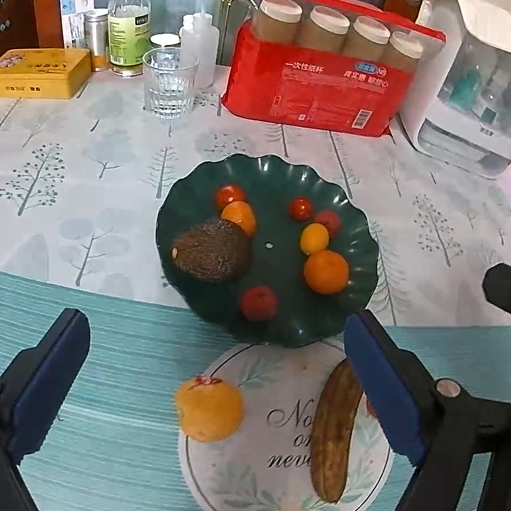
toward the bottle at (129, 23), the camera-relative depth direction for the browned banana at (335, 429): farther
For the bottle at (129, 23) to get to the yellow tin at (38, 73), it must be dragged across the image to the left.
Vertical direction in the photo, the white appliance at (488, 83) to the yellow-orange fruit at (208, 409): down.
toward the avocado at (211, 250), the camera-relative depth direction for the bottle at (129, 23): closer
the on-screen vertical direction for getting the white appliance at (488, 83) to the browned banana at (335, 429) is down
